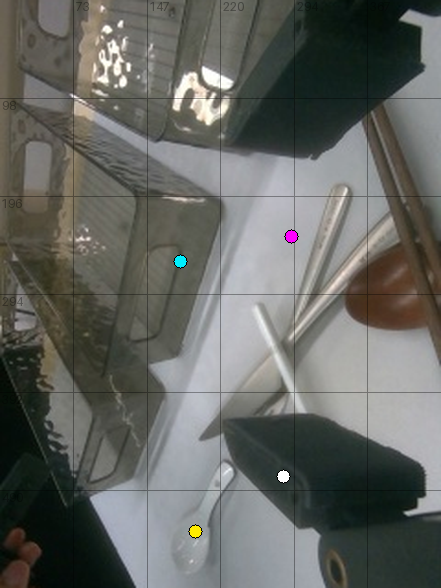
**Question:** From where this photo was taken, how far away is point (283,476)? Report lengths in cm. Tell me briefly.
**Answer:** Maybe 7 centimetres.

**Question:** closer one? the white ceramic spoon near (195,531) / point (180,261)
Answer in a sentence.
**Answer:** Point (180,261) is in front.

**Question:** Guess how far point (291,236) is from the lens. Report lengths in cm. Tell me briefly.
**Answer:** About 26 centimetres.

